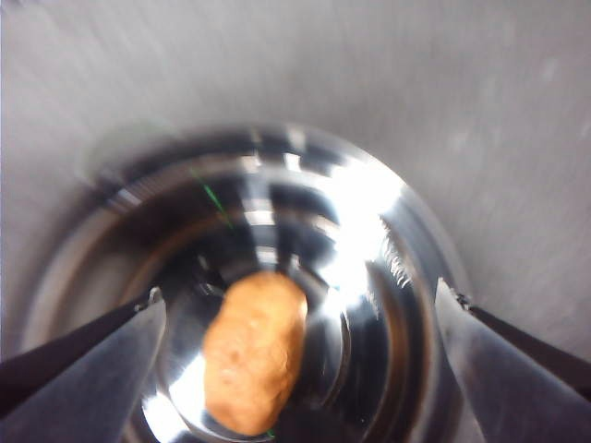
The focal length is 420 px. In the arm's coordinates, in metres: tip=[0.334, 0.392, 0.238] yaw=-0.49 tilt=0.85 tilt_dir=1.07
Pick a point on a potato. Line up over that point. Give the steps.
Potato: at (255, 351)
Going straight down, the gripper lands at: (297, 363)
Offset right in the image ≈ -0.023 m
Offset up in the image ≈ 0.003 m
Image right, in the arm's axes = (cos(yaw), sin(yaw)) = (cos(-0.49), sin(-0.49)) = (0.882, -0.471)
Image up, in the arm's axes = (-sin(yaw), cos(yaw)) = (0.471, 0.882)
Move = offset right · image right + offset up · image up = -0.023 · (0.882, -0.471) + 0.003 · (0.471, 0.882) = (-0.019, 0.013) m
Target = tip + move = (0.334, 0.392) + (-0.019, 0.013) = (0.315, 0.405) m
Length of the move = √((-0.019)² + 0.013²) = 0.023 m
Lined up before moving (within 0.02 m)? 0.023 ≥ 0.02, so no
